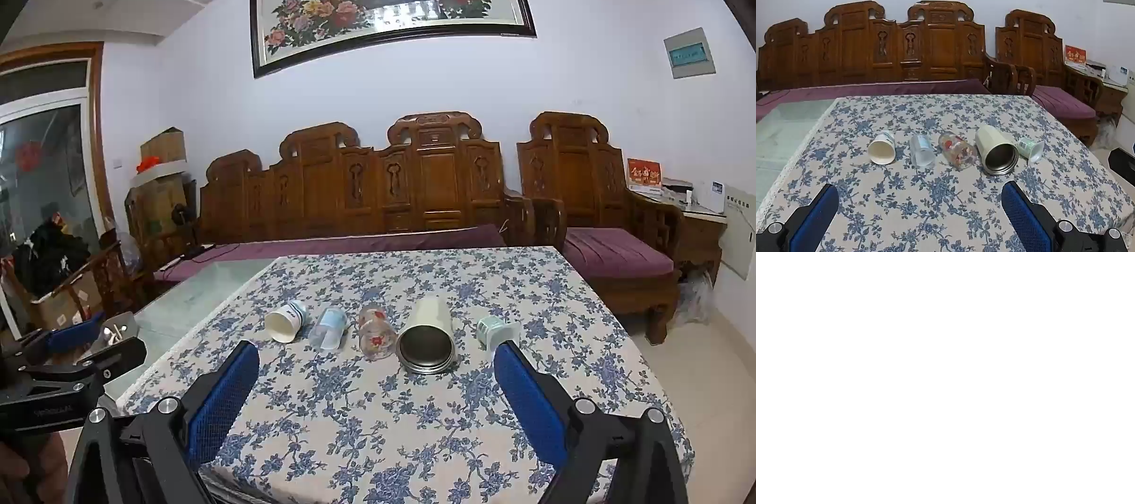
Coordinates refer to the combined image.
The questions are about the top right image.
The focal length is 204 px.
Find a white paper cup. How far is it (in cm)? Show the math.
Pixel: (882, 149)
Edge pixels: (868, 148), (895, 146)
Size in pixels = √((895 - 868)² + (148 - 146)²) = 27 px
True size ≈ 6.8 cm
Distance from the camera = focal length · true size / size in pixels = 204 · 6.8 / 27 = 51.4 cm
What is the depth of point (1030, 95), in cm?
104.8
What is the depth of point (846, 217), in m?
0.358
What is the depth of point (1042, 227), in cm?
6.7
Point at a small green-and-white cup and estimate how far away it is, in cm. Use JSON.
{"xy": [1030, 149], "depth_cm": 47.5}
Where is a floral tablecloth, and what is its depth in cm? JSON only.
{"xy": [921, 216], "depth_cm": 36.5}
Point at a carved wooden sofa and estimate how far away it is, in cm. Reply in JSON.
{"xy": [888, 51], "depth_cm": 148.5}
